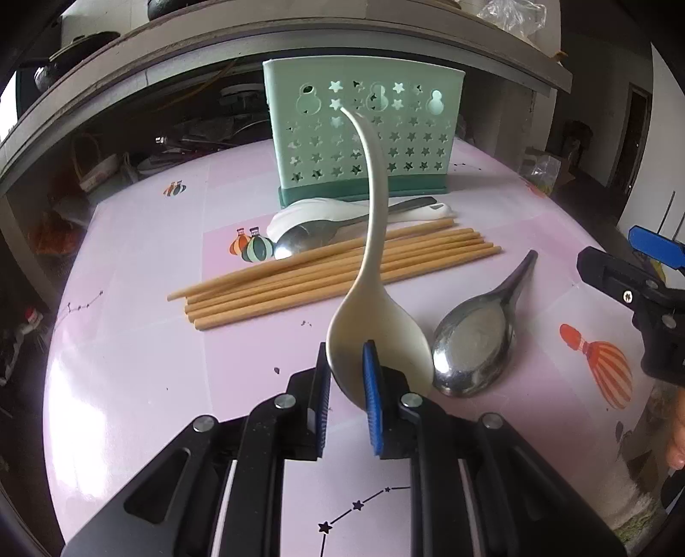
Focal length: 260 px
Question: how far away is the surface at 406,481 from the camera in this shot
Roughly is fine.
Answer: 9 centimeters.

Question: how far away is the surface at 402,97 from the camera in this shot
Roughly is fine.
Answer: 18 centimeters.

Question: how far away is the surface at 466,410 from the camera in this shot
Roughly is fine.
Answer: 11 centimeters.

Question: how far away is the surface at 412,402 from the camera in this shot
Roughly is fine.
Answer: 8 centimeters.

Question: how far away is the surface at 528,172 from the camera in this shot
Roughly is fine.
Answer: 63 centimeters.

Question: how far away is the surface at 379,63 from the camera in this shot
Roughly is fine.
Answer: 16 centimeters.

